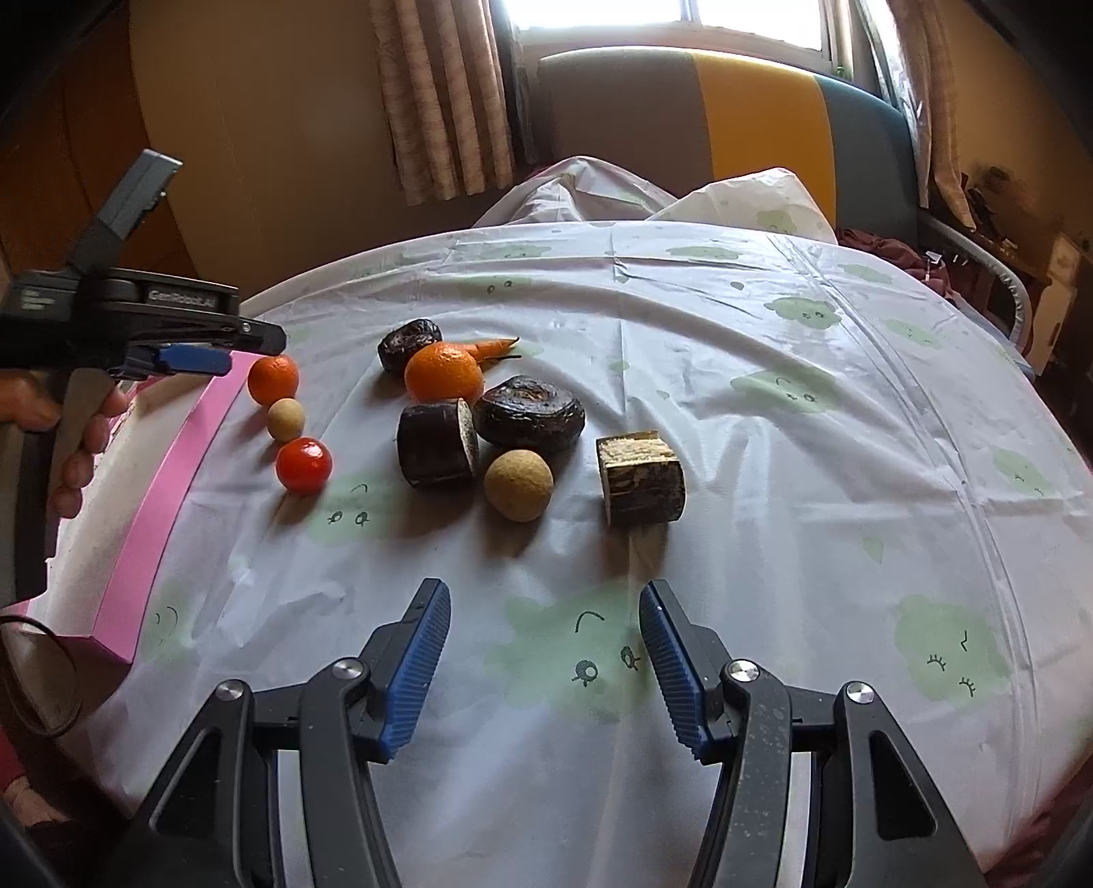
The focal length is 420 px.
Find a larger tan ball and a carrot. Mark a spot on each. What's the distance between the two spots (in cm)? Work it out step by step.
Larger tan ball: at (520, 486), depth ≈ 15.2 cm
Carrot: at (496, 349), depth ≈ 24.2 cm
Difference in the image plane ≈ 8.2 cm
Depth difference = 24.2 - 15.2 = 9.0 cm
Straight-line distance = √(difference in the image plane² + depth difference²) = √(8.2² + 9.0²) = 12.2 cm
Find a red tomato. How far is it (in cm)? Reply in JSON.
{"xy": [305, 465], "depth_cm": 17.8}
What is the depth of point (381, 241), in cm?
113.3
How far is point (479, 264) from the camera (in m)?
0.35
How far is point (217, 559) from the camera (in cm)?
16.6
